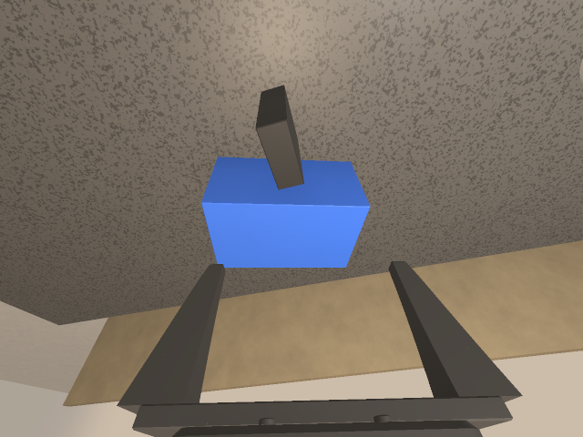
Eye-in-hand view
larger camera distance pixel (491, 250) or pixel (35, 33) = pixel (491, 250)
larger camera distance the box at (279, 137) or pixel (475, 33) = pixel (475, 33)
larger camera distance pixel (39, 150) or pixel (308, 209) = pixel (39, 150)
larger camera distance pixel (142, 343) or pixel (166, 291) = pixel (142, 343)
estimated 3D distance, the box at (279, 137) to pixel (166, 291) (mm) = 490
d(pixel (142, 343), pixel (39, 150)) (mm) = 601
